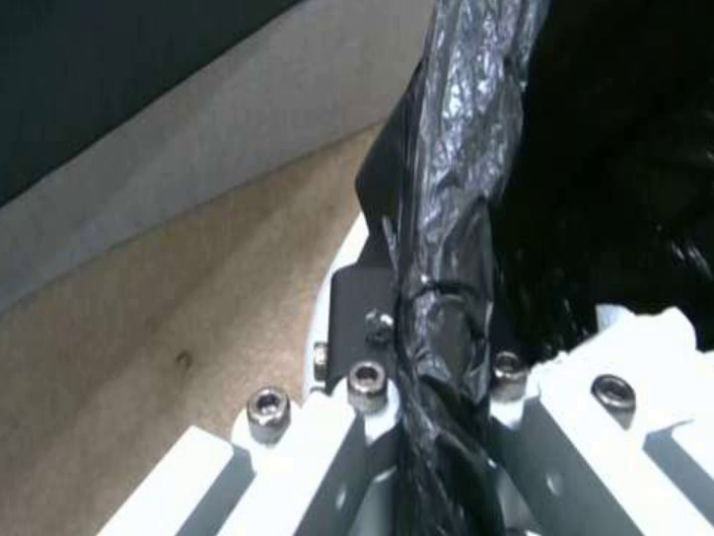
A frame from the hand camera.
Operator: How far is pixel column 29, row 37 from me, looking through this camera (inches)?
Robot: Depth: 10.4in.
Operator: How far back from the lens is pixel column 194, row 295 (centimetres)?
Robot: Somewhere near 50.0cm.
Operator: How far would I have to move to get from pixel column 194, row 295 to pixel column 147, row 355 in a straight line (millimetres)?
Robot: Straight line: 67mm.
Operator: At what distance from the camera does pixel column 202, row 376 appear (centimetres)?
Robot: Pixel column 202, row 376 sits about 45.9cm away.
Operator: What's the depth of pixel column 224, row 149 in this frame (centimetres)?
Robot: It's 51.7cm away.
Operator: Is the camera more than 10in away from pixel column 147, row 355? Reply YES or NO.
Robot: YES.
